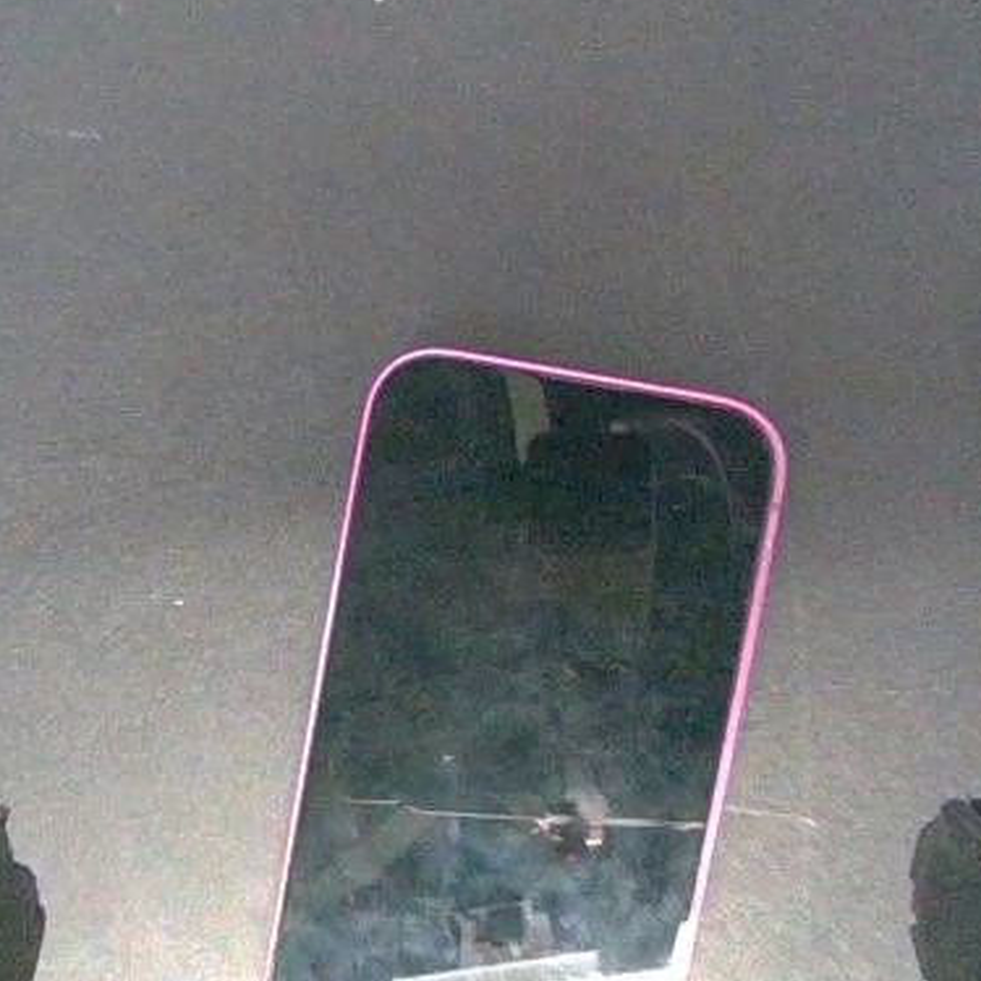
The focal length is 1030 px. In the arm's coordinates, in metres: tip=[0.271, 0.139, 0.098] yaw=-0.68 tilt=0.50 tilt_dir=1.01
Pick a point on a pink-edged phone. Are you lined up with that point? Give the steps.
Pink-edged phone: pixel (534, 712)
Going straight down, the gripper lands at: (503, 712)
Gap right in the picture: about 0.006 m
Gap up in the picture: about -0.001 m
Picture right, in the arm's axes = (cos(yaw), sin(yaw)) = (cos(-0.68), sin(-0.68)) = (0.778, -0.629)
Picture up, in the arm's axes = (-sin(yaw), cos(yaw)) = (0.629, 0.778)
Move = gap right * picture right + gap up * picture up = 0.006 * (0.778, -0.629) + (-0.001) * (0.629, 0.778) = (0.004, -0.005) m
Target = tip + move = (0.271, 0.139) + (0.004, -0.005) = (0.275, 0.134) m
Length of the move = sqrt(0.004^2 + (-0.005)^2) = 0.006 m
Lined up (within 0.02 m)? 0.006 < 0.02, so yes
